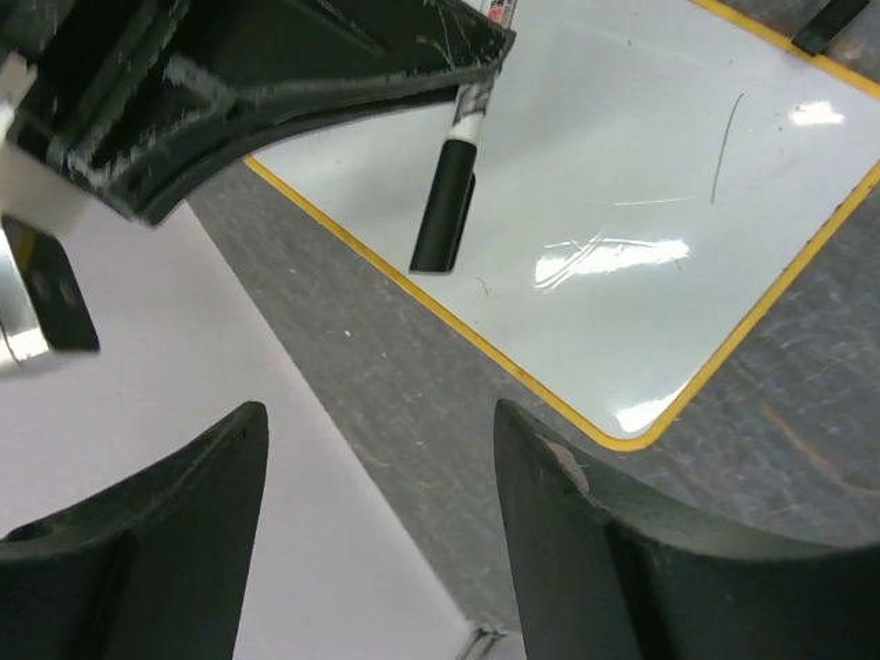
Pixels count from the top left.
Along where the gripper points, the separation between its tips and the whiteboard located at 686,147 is 18 centimetres.
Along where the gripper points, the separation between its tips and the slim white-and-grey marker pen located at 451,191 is 6 centimetres.
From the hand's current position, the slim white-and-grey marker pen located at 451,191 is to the right.
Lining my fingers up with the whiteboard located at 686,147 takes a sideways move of 15 centimetres right.
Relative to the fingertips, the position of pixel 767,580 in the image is lower.
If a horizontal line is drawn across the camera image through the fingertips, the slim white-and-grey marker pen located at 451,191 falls above it.
